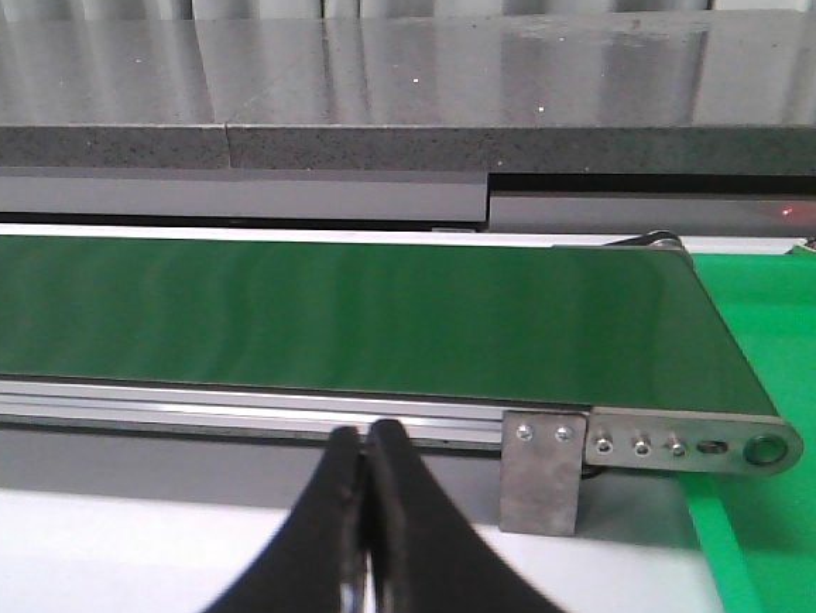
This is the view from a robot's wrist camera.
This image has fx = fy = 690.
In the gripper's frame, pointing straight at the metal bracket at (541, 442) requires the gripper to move down.
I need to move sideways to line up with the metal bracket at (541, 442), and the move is 7.1 centimetres right.
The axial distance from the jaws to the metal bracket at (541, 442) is 15.2 centimetres.
